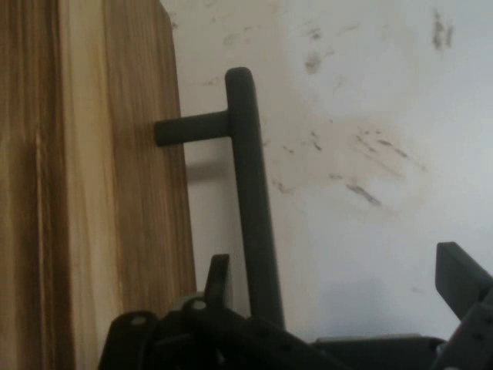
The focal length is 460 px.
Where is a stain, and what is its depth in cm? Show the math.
Pixel: (312, 62)
Edge pixels: (312, 52), (312, 73)
Span in the image = 73 - 52 = 21 px
True span: about 1.5 cm
Distance = focal length * true span / span in the image = 460 * 1.5 / 21 = 32.9 cm
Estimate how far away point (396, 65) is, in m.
0.296
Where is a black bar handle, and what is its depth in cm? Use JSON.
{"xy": [239, 123], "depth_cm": 24.2}
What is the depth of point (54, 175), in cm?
18.0
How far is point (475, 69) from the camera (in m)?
0.287
